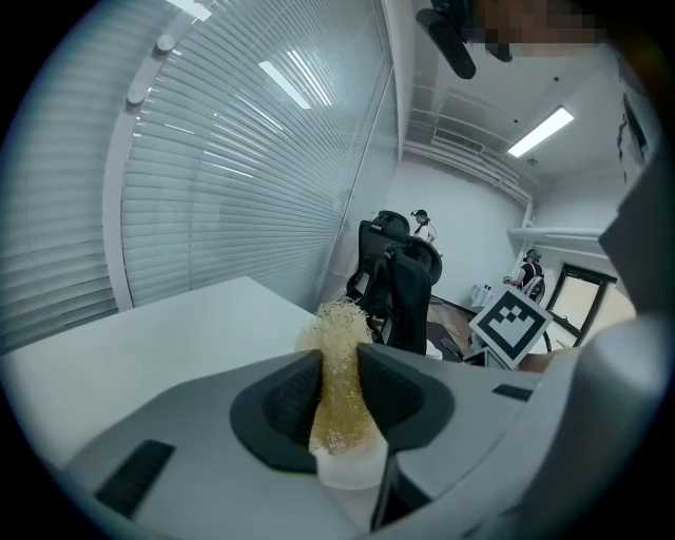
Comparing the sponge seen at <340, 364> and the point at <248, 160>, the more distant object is the point at <248, 160>.
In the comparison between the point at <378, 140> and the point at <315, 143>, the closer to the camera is the point at <315, 143>.
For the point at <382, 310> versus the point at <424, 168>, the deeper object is the point at <424, 168>.
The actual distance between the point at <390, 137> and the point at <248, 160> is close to 1837 millimeters.
